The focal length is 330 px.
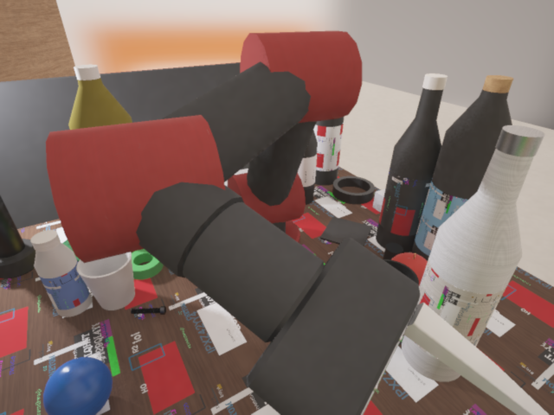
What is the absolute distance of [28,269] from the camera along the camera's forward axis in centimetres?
55.5

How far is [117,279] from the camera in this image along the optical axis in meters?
0.462

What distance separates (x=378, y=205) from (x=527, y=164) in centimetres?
44.8

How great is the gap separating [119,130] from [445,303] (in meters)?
0.345

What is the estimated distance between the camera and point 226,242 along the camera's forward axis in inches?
8.37

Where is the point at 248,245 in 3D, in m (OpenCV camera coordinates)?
(-0.018, 0.024, 0.213)

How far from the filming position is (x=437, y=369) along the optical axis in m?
0.394

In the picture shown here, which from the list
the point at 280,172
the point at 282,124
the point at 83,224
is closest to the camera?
the point at 83,224

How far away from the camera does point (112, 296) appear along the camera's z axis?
475mm

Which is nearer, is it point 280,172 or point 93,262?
point 280,172

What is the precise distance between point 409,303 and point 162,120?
0.218 m

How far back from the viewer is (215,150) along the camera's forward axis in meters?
0.236

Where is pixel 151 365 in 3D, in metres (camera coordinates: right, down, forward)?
(-0.159, 0.199, 0.420)

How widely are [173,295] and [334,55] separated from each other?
16.06 inches

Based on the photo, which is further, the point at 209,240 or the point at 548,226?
the point at 548,226

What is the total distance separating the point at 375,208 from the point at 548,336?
365 mm

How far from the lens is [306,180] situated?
0.718 m

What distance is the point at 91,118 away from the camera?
1.561 feet

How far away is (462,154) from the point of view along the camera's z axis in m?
0.447

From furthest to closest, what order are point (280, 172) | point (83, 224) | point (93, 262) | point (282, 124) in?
point (93, 262)
point (280, 172)
point (282, 124)
point (83, 224)

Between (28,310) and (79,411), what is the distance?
236 millimetres

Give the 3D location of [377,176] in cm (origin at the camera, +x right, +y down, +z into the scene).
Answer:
(85.2, -25.9, 280.9)

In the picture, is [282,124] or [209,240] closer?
[209,240]
